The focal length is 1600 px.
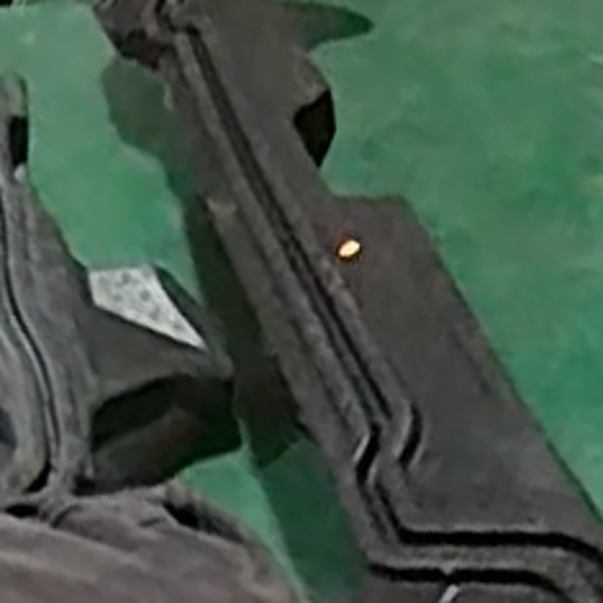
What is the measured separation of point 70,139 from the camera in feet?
4.444

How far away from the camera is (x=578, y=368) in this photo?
102.0 centimetres

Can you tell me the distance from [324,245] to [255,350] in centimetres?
22.2

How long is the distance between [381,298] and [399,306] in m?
0.013

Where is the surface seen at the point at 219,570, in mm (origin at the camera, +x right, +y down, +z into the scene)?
(-24, 77, 454)

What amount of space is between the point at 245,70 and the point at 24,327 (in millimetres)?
217

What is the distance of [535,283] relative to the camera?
1.086 meters

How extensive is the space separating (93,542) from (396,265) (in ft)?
1.214

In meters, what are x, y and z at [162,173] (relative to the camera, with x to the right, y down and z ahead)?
(-0.107, -0.098, 1.242)

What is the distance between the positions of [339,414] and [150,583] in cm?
29.5

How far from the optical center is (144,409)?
0.896 meters

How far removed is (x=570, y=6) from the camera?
4.667 feet

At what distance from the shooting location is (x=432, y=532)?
0.624 metres

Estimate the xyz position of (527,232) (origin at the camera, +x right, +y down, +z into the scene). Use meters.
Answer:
(0.160, -0.049, 1.134)

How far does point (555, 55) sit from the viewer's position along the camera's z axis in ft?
4.537

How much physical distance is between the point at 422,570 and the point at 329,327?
187 millimetres

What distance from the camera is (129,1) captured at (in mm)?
1243

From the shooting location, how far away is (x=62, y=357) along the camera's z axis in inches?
36.01
